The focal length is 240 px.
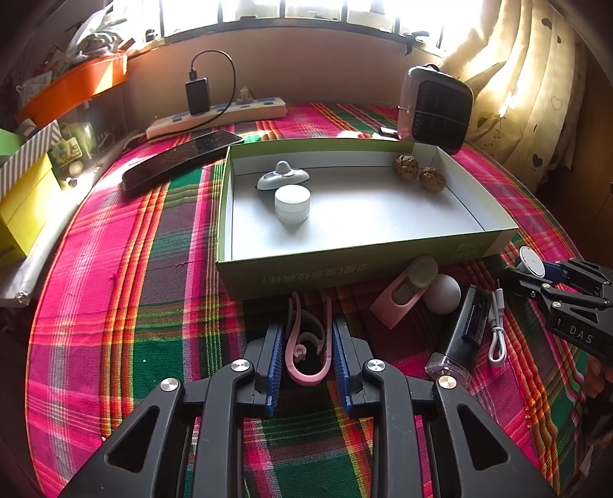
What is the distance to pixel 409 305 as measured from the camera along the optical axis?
115mm

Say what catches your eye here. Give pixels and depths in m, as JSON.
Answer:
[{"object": "box", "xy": [345, 264], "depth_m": 0.124}]

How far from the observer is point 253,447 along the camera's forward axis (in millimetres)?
85

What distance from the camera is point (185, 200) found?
0.645ft

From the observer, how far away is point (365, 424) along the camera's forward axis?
94 mm

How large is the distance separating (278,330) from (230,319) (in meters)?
0.039

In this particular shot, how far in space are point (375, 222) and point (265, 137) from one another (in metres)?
0.205

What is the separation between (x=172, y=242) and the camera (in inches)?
6.45

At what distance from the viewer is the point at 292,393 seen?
104 millimetres

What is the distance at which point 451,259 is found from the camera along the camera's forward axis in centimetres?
14.8

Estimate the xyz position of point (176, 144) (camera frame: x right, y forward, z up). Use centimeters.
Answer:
(-20.2, 29.5, 17.9)

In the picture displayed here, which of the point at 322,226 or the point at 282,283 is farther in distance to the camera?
the point at 322,226

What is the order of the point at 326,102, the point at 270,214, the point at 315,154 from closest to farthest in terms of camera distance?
the point at 270,214 → the point at 315,154 → the point at 326,102

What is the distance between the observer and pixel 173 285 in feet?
0.458

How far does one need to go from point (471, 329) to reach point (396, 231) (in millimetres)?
98

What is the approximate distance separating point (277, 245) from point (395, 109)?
555mm

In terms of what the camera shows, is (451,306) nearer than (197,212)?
Yes

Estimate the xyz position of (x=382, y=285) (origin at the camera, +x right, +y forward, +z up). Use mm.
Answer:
(49, 146, -17)
